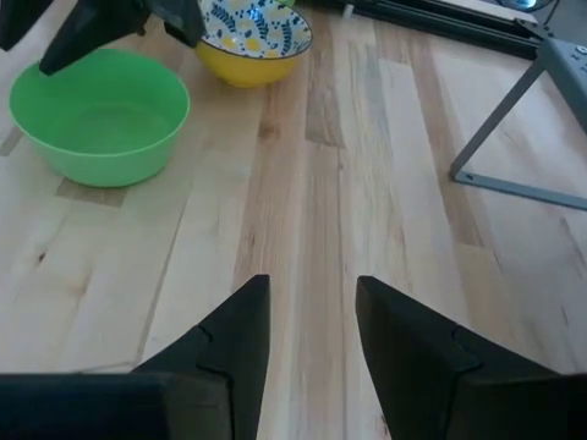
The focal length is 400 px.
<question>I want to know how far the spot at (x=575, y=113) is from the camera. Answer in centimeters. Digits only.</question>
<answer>25.2</answer>
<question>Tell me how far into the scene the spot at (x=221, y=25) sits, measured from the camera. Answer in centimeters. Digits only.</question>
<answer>40.4</answer>
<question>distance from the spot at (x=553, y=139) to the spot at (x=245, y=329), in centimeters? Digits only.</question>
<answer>52.6</answer>
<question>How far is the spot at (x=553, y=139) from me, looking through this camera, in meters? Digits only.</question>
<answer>0.479</answer>
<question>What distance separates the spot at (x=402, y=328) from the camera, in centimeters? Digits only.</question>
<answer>7.6</answer>
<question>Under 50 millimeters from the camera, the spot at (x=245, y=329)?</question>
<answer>no</answer>
